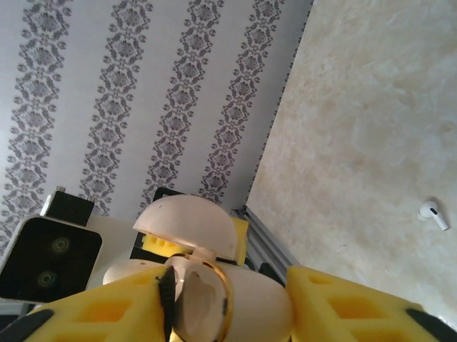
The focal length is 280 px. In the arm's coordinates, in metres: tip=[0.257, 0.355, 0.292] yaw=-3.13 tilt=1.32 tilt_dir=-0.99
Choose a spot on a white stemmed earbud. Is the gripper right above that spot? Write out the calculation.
White stemmed earbud: pixel (429, 209)
Spot straight below the gripper: (230, 279)
Gap right in the image ≈ -0.070 m (as if seen from straight overhead; perspective puts the point's pixel right of the landing spot)
Gap up in the image ≈ 0.094 m
Image right, in the arm's axes = (cos(yaw), sin(yaw)) = (cos(-3.13), sin(-3.13)) = (-1.000, -0.012)
Image up, in the arm's axes = (-sin(yaw), cos(yaw)) = (0.012, -1.000)
Move = gap right × image right + gap up × image up = -0.070 × (-1.000, -0.012) + 0.094 × (0.012, -1.000) = (0.071, -0.093) m
Goal = tip + move = (0.257, 0.355) + (0.071, -0.093) = (0.328, 0.262) m
Length of the move = √(0.071² + (-0.093)²) = 0.117 m
Lined up (within 0.02 m)? 0.117 ≥ 0.02, so no
